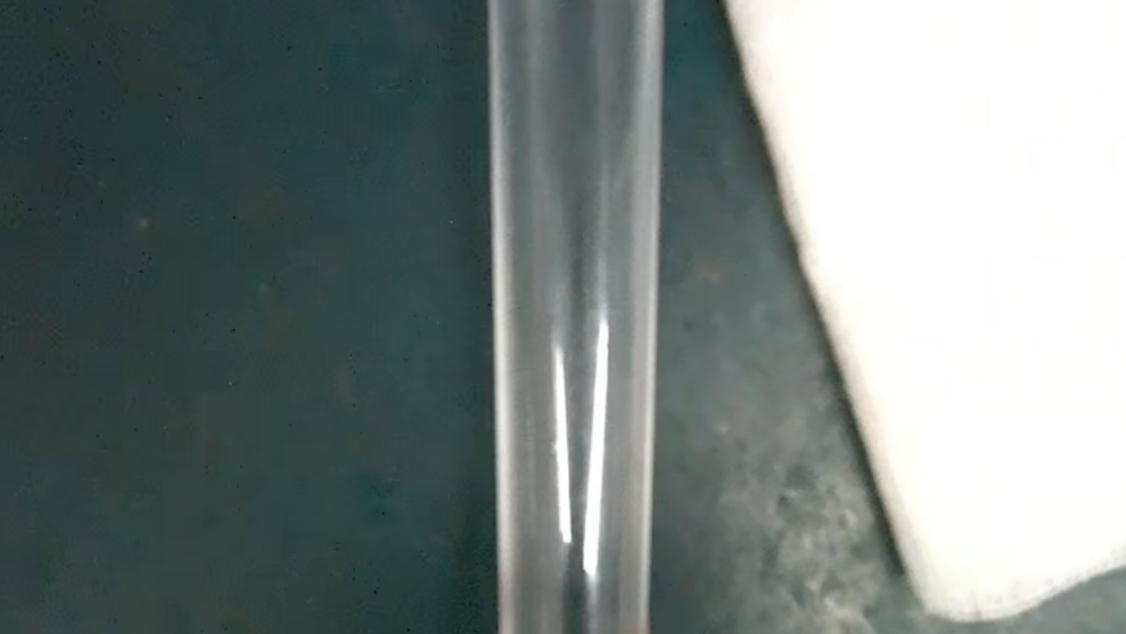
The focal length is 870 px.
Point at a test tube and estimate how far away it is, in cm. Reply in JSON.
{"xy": [576, 295], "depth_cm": 8.4}
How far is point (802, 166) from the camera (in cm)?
8.2
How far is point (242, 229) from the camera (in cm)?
8.4
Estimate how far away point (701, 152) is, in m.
0.083
